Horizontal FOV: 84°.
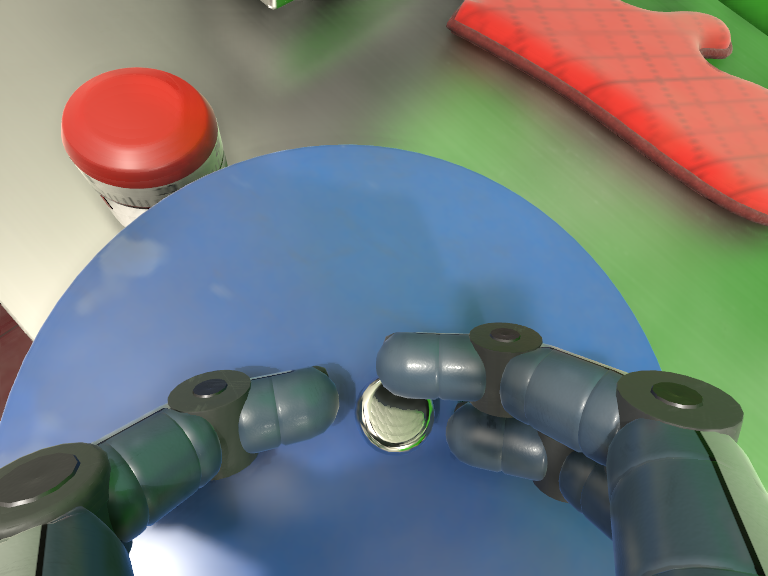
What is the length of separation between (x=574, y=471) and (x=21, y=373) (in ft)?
0.46

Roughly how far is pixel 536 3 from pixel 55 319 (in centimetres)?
35.3

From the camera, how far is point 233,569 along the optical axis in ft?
0.34

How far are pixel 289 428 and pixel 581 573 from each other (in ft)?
0.30

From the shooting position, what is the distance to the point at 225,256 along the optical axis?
0.13 meters

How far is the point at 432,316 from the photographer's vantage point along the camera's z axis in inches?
5.39

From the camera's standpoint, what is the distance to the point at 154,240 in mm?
131

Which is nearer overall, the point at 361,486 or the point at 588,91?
the point at 361,486

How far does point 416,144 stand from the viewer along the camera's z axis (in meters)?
0.28

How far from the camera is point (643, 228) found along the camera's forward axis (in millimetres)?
285

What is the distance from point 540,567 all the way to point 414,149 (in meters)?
0.23

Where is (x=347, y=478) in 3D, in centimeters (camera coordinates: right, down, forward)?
(-1.0, 5.1, 11.5)

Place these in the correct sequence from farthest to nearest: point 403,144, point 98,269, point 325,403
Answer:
point 403,144, point 98,269, point 325,403

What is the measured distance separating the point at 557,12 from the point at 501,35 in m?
0.05

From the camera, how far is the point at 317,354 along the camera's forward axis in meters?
0.13

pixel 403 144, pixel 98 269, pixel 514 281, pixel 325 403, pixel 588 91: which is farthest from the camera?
pixel 588 91

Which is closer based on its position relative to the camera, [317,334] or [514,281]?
[317,334]

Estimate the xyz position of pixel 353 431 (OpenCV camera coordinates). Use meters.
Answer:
(-0.009, 0.040, 0.120)

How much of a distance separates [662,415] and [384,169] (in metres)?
0.12

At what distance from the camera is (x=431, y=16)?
326 millimetres

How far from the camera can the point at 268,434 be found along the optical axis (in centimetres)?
9.8

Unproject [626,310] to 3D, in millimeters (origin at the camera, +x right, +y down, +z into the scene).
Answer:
(87, 8, 153)

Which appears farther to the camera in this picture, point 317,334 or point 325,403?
point 317,334
